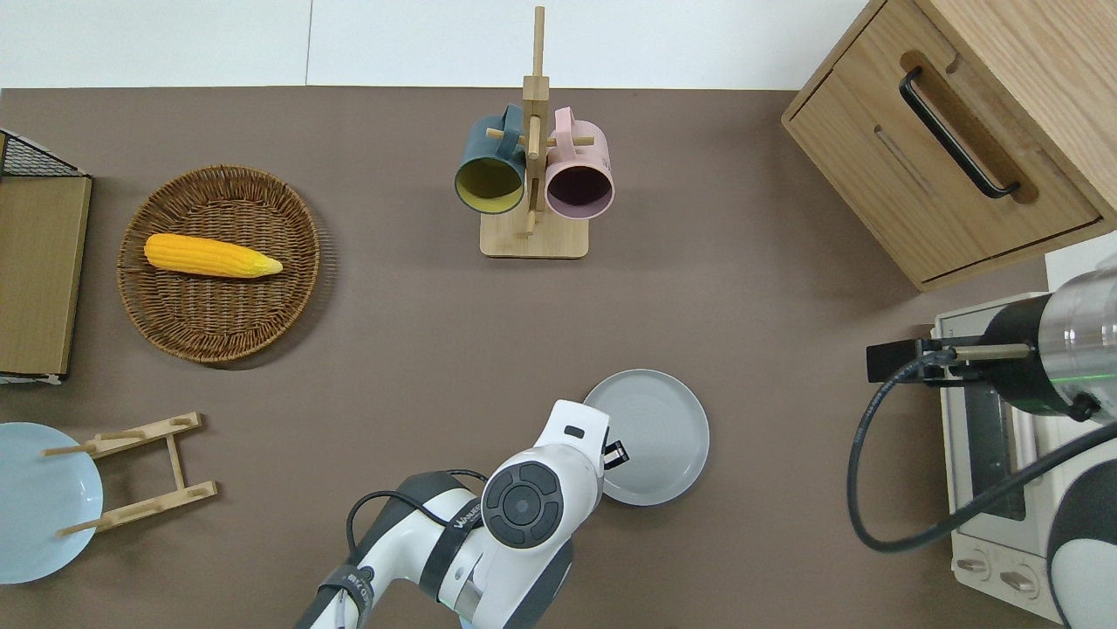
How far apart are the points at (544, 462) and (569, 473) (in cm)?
2.8
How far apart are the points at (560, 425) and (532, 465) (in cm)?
14.0
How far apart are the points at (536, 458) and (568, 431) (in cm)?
12.7
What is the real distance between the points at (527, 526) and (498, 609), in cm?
9.0
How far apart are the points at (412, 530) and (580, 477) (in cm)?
16.1
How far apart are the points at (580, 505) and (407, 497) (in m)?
0.16
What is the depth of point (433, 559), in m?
0.55
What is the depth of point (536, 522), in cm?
50.3
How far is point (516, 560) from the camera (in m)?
0.51
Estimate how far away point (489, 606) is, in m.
0.53
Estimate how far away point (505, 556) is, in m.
0.51
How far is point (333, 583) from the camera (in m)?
0.49
